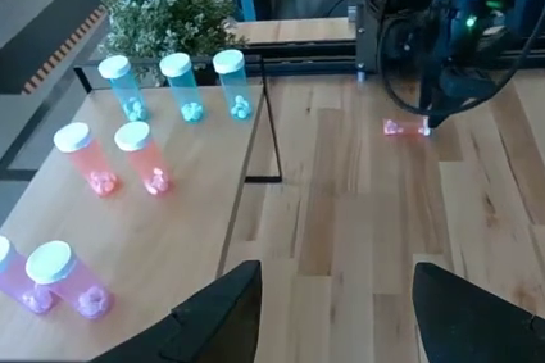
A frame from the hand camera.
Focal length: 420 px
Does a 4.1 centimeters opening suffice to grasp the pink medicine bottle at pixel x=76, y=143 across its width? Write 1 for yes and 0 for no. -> 1
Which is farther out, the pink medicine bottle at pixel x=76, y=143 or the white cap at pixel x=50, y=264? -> pink medicine bottle
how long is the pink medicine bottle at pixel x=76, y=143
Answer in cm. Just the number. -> 6.5
